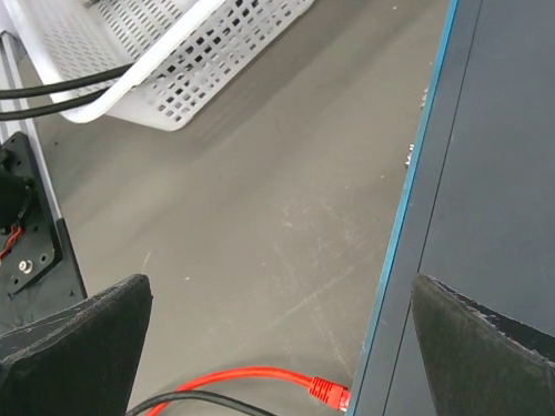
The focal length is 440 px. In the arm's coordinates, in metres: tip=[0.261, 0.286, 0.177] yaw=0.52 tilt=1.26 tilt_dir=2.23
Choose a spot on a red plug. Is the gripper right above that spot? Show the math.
Red plug: pixel (332, 394)
Where the gripper would land: (361, 328)
Offset right in the image ≈ -0.023 m
Offset up in the image ≈ -0.036 m
Image right, in the arm's axes = (cos(yaw), sin(yaw)) = (cos(0.52), sin(0.52)) = (0.868, 0.497)
Image up, in the arm's axes = (-sin(yaw), cos(yaw)) = (-0.497, 0.868)
Move = offset right × image right + offset up × image up = -0.023 × (0.868, 0.497) + (-0.036) × (-0.497, 0.868) = (-0.002, -0.043) m
Target = tip + move = (0.261, 0.286) + (-0.002, -0.043) = (0.259, 0.243) m
Distance to move = √((-0.002)² + (-0.043)²) = 0.043 m
Lined up (within 0.02 m)? 0.043 ≥ 0.02, so no
